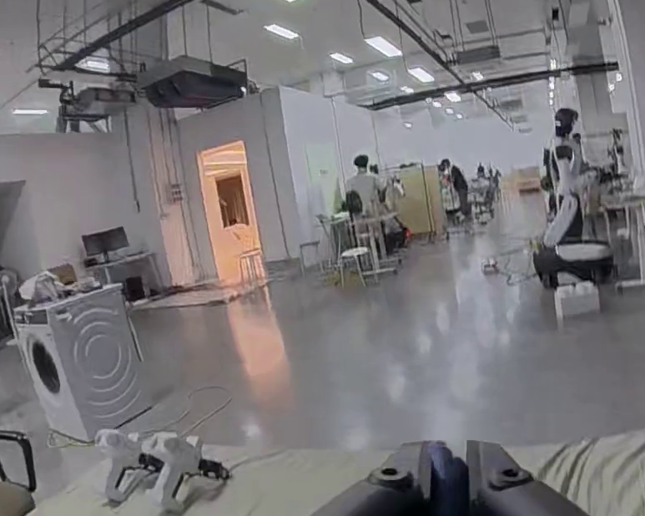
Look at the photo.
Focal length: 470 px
The spot at 448,265 or the spot at 551,387, which one's closer? Answer: spot at 551,387
Given the spot at 422,328 and the spot at 334,465, return the one closer to the camera. Answer: spot at 334,465
Guess how far the spot at 94,418 is from the lens. Answer in metres. Number only. Answer: 2.6
What is the distance between the camera and the spot at 483,300? Answer in metres. Number only. Answer: 4.1
Report the depth value at the spot at 128,40. Answer in metres. Number only. Answer: 7.1
I'm wondering how far the spot at 94,418 is from the spot at 448,265. Answer in metres. Number only. Answer: 4.4
